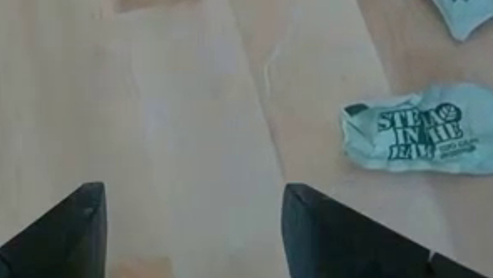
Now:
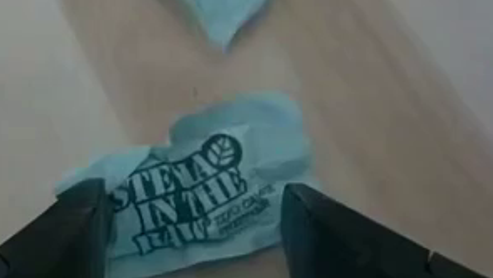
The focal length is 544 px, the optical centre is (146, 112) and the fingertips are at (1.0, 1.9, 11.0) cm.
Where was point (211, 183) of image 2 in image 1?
[439, 128]
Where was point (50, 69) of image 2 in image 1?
[346, 41]
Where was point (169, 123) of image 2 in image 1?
[421, 84]
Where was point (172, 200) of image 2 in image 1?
[417, 130]
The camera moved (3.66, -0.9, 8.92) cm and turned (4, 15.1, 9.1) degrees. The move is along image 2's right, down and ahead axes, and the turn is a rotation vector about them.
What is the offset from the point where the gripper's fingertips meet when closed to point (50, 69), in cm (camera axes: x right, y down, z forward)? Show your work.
In image 1: (346, 41)
Lens distortion: small
Corrected for the turn = (346, 41) rotated by (-4, -15.1, -9.1) degrees = (184, 64)
Disparity in x = 184 - 50 = 134 px
Pixels from centre = 184 - 146 = 38 px
Depth = (focal length * move right - pixels from centre * move ahead) / disparity = (544 * 3.66 - 38 * 8.92) / 134 = (1991.04 - 338.96) / 134 = 1652.08 / 134 = 12.3 cm
Right of the camera = (x - centre x) * depth / focal length = (50 - 146) * 12.3 / 544 = -2.2 cm
Down from the camera = (y - centre y) * depth / focal length = (69 - 112) * 12.3 / 544 = -1.0 cm
Offset = (right, down, depth) - fingertips = (-2.2, -1.0, 12.3) - (1.0, 1.9, 11.0) = (-3.2, -2.9, 1.3) cm
Would closing now pinch that exact spot? no
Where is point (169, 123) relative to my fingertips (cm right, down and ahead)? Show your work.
In image 1: (421, 84)
Lens distortion: small
Corrected for the turn = (421, 84) rotated by (-4, -15.1, -9.1) degrees = (255, 94)
Disparity in x = 255 - 169 = 86 px
Pixels from centre = 255 - 146 = 109 px
Depth = (focal length * move right - pixels from centre * move ahead) / disparity = (544 * 3.66 - 109 * 8.92) / 86 = (1991.04 - 972.28) / 86 = 1018.76 / 86 = 11.8 cm
Right of the camera = (x - centre x) * depth / focal length = (169 - 146) * 11.8 / 544 = 0.5 cm
Down from the camera = (y - centre y) * depth / focal length = (123 - 112) * 11.8 / 544 = 0.2 cm
Offset = (right, down, depth) - fingertips = (0.5, 0.2, 11.8) - (1.0, 1.9, 11.0) = (-0.5, -1.7, 0.8) cm
Would closing now pinch that exact spot? maybe
